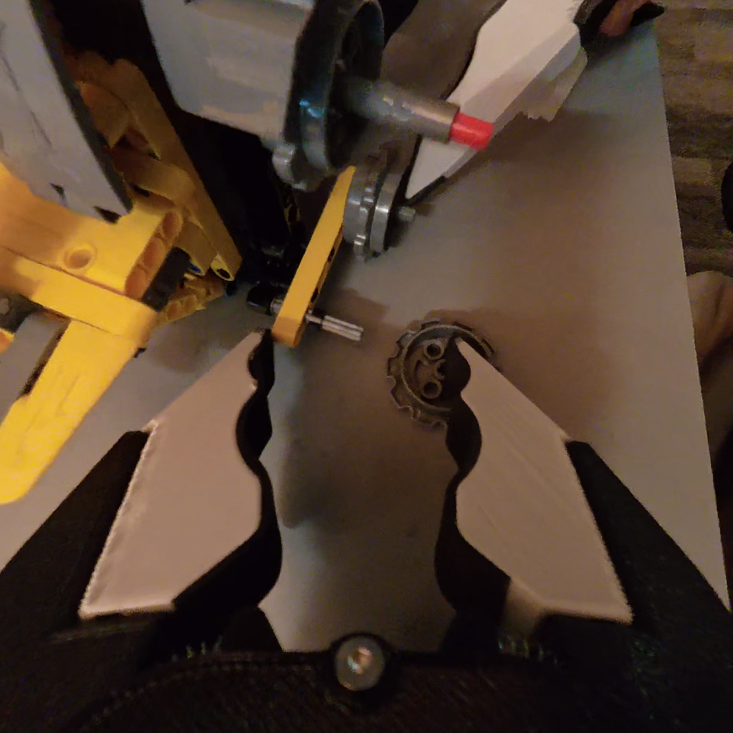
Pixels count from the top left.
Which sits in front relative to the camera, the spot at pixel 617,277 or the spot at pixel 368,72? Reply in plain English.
Pretty sure it's the spot at pixel 368,72.

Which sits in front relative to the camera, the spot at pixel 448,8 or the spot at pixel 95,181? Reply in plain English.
Pretty sure it's the spot at pixel 95,181.

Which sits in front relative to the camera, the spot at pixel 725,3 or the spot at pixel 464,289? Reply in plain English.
Pretty sure it's the spot at pixel 464,289.

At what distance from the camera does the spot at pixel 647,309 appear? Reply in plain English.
It's roughly 167 millimeters from the lens.

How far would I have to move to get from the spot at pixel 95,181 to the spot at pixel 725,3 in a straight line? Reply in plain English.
The distance is about 1829 millimeters.

